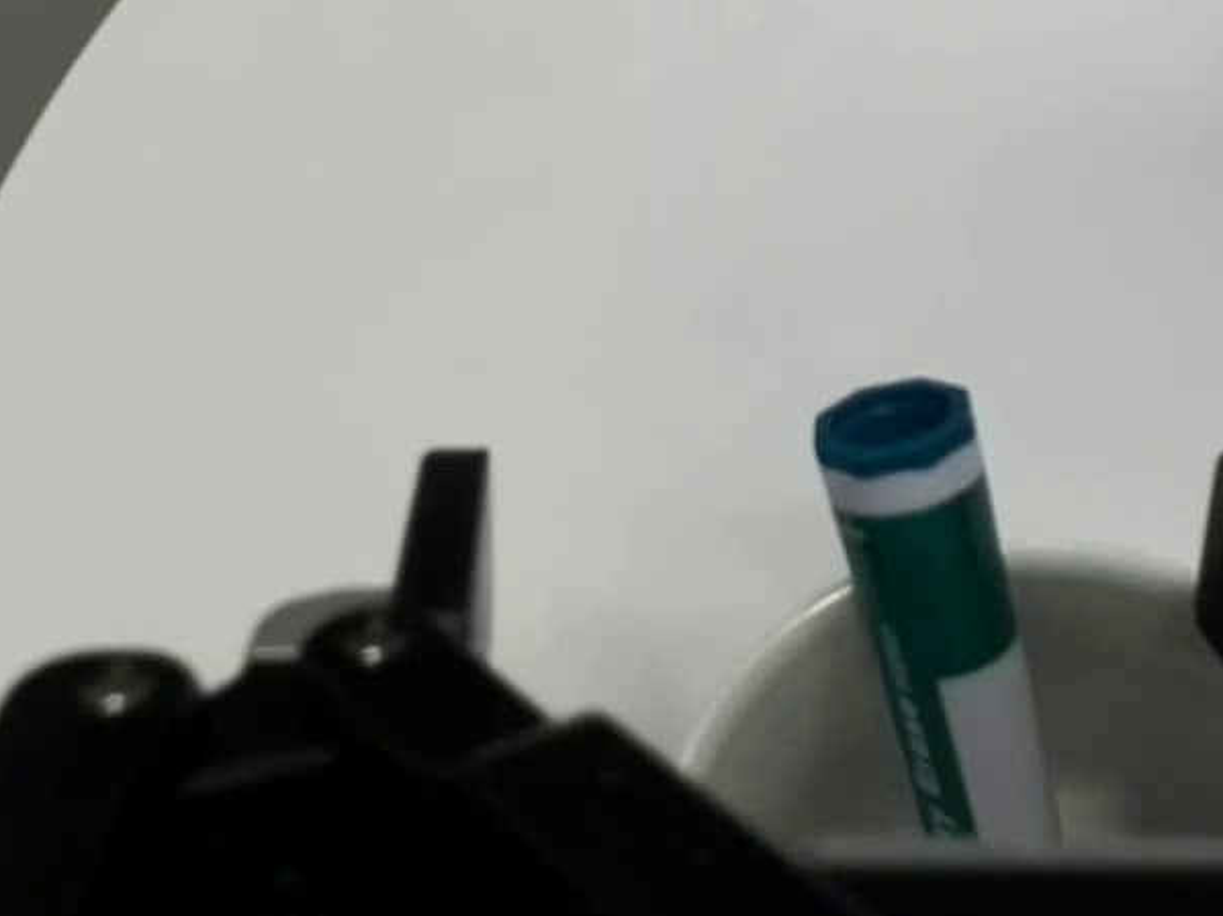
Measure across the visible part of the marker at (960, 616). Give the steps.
Physical span: about 1.7 cm
Opposite edges: (870, 637), (1013, 604)
Span in the image = sqrt((1013 - 870)^2 + (637 - 604)^2) = 147 px
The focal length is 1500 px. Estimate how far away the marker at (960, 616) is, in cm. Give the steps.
Distance = focal length * physical span / span in the image = 1500 * 1.7 / 147 = 17.3 cm
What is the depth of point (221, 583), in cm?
33.4
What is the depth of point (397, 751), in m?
0.104
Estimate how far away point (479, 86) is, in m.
0.377
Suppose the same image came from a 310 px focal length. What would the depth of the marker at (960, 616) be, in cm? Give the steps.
Distance = focal length * physical span / span in the image = 310 * 1.7 / 147 = 3.6 cm
